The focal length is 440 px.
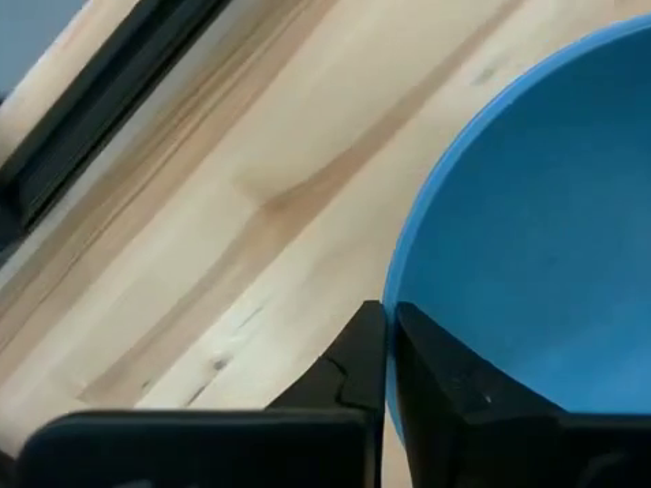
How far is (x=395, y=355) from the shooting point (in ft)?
0.302

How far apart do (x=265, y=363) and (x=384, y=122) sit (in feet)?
0.452

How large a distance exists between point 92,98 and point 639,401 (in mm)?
249

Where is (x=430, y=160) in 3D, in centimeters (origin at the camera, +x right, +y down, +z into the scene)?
(5.2, -4.1, 21.6)

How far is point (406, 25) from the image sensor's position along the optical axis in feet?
0.675

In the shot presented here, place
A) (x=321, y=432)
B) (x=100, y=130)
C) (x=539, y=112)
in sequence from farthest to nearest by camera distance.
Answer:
1. (x=100, y=130)
2. (x=539, y=112)
3. (x=321, y=432)

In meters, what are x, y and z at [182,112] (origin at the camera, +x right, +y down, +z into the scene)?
(-0.068, -0.063, 0.215)

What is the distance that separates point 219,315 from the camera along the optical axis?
0.231 metres

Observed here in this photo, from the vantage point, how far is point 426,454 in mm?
74

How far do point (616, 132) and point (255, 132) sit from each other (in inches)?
6.00

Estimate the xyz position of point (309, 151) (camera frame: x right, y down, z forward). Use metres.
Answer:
(-0.008, -0.045, 0.217)

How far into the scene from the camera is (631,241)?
0.132 m

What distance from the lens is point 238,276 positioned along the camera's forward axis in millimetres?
227

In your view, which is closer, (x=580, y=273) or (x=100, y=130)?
(x=580, y=273)

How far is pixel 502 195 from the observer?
12.0 cm

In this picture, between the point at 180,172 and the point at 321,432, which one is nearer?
the point at 321,432

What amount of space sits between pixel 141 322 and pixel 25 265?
63mm

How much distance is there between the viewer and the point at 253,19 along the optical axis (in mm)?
208

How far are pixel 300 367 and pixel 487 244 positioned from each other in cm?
14.1

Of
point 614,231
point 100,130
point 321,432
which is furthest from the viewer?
point 100,130

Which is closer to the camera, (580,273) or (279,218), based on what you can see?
(580,273)

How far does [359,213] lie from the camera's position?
221mm
